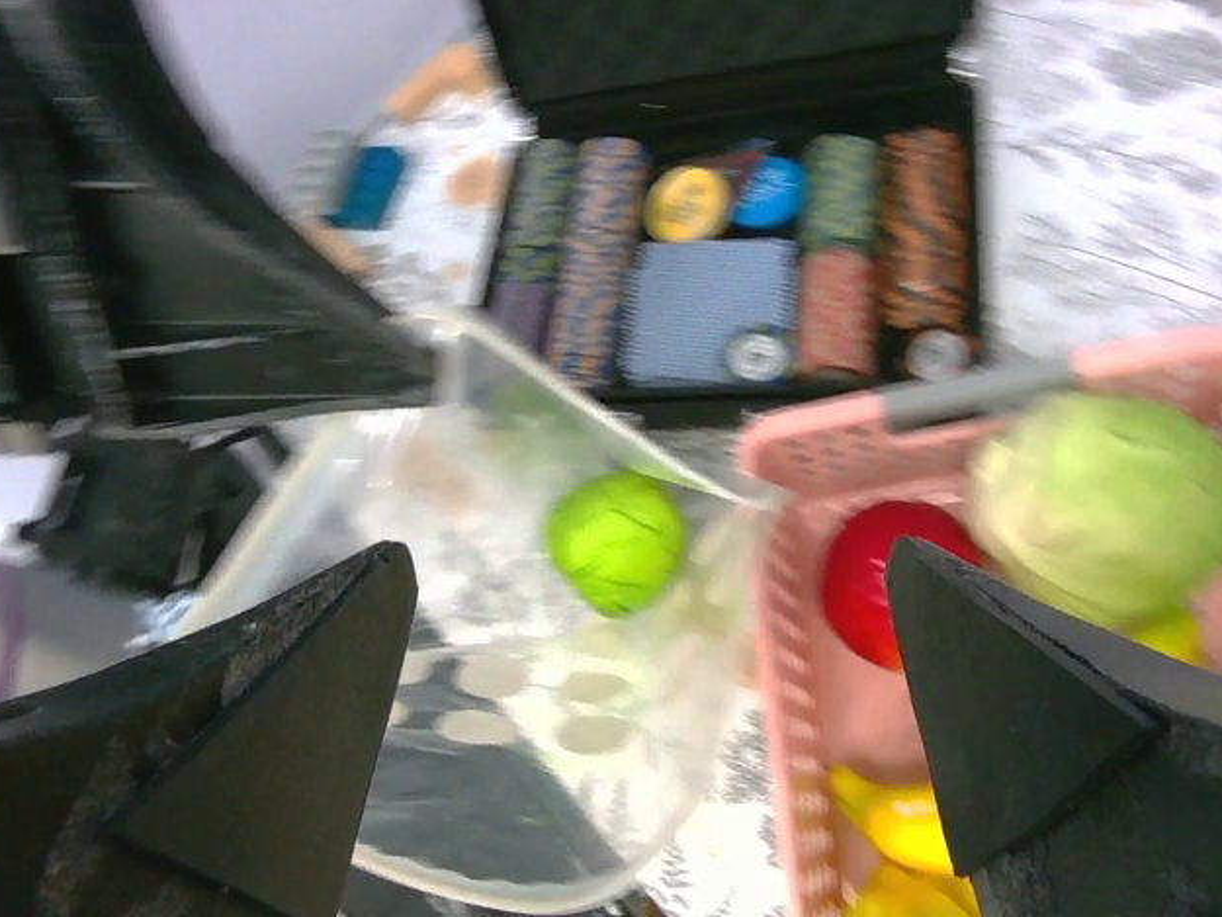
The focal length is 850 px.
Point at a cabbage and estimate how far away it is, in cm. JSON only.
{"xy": [1109, 505], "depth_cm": 30.8}
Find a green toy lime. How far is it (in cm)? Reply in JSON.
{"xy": [618, 530], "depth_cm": 37.0}
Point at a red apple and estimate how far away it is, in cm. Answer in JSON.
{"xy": [855, 564], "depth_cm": 36.6}
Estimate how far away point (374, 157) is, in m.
0.64
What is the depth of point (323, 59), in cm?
69.7
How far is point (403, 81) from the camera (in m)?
0.69
